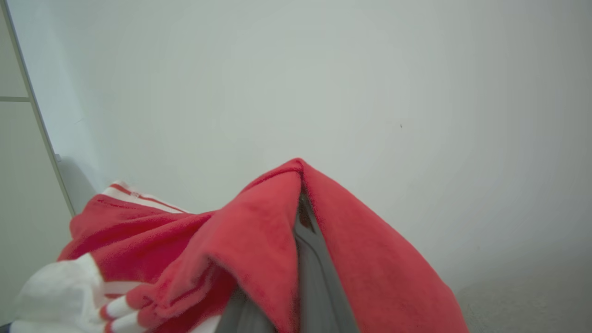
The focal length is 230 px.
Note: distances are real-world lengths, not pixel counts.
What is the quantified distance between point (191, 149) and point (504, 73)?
82.3cm

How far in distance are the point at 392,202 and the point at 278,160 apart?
1.066ft

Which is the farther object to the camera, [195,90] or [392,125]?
[195,90]

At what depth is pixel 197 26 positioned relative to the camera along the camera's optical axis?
0.601m

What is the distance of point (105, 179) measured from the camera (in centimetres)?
84.8

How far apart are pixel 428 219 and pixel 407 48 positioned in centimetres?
41.4

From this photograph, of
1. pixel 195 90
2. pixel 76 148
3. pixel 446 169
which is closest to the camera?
pixel 446 169

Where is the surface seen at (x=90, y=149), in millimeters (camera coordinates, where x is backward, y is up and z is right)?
(-835, 137, -774)

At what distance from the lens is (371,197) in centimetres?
59.8

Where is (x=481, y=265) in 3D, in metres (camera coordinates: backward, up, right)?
(-0.568, -0.209, 0.489)

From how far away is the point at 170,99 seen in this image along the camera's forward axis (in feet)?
2.254

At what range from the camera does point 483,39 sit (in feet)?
1.461

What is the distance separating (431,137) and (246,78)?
1.615 ft

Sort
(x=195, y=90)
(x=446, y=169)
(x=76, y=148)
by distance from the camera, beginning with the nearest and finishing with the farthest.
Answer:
1. (x=446, y=169)
2. (x=195, y=90)
3. (x=76, y=148)

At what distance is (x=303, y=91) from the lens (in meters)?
0.574

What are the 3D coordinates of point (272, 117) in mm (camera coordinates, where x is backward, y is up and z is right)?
(-615, 185, -60)

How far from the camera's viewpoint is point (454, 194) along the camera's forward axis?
54.1cm

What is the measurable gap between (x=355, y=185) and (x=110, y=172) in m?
0.895

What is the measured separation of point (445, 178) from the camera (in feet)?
1.764

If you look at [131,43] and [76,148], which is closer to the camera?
[131,43]

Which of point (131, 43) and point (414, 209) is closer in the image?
point (414, 209)

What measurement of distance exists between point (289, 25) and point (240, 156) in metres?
0.364

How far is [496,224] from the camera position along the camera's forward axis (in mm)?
532
